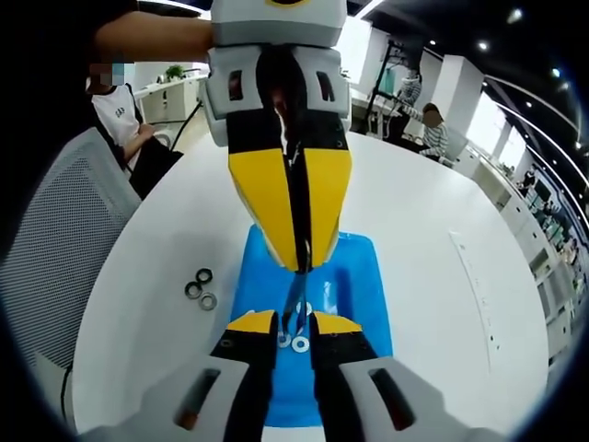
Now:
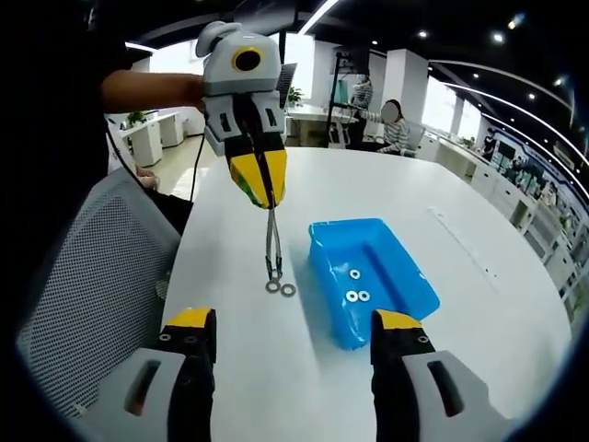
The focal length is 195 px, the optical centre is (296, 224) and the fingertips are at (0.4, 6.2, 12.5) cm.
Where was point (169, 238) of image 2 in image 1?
[128, 211]
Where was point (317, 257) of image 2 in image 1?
[256, 268]
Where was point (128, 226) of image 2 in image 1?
[86, 196]
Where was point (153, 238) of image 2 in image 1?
[108, 211]
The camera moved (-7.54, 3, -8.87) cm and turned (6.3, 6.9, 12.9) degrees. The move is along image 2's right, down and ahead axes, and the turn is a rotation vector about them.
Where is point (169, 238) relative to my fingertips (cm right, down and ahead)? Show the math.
Match in image 1: (128, 211)
Lens distortion: too large to triangulate
Depth ≈ 27.8 cm
Right of the camera ≈ -21.3 cm
Down from the camera ≈ 2.4 cm
From the fingertips = (right, down, depth) - fingertips = (-21.3, 2.4, 27.8) - (0.4, 6.2, 12.5) = (-21.7, -3.8, 15.3) cm
Is that point where the fingertips would close? no
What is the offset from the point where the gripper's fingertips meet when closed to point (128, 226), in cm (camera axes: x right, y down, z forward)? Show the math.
Match in image 1: (86, 196)
Lens distortion: too large to triangulate
Depth ≈ 19.8 cm
Right of the camera ≈ -23.6 cm
Down from the camera ≈ 0.3 cm
From the fingertips = (right, down, depth) - fingertips = (-23.6, 0.3, 19.8) - (0.4, 6.2, 12.5) = (-24.0, -5.9, 7.3) cm
Is that point where the fingertips would close? no
